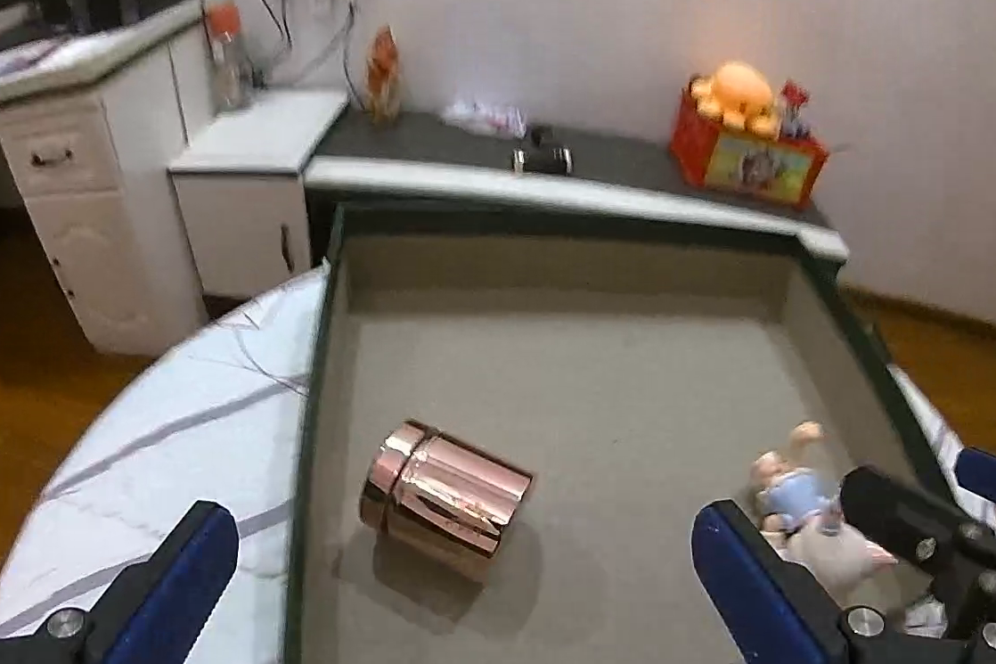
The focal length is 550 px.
For my depth test, please say which of the storage box at pixel 629,361 and the rose-gold metal cup at pixel 436,494 is the farther object.

storage box

For a two-finger grasp, how wide is the rose-gold metal cup at pixel 436,494 (meters)? Just the number.

0.050

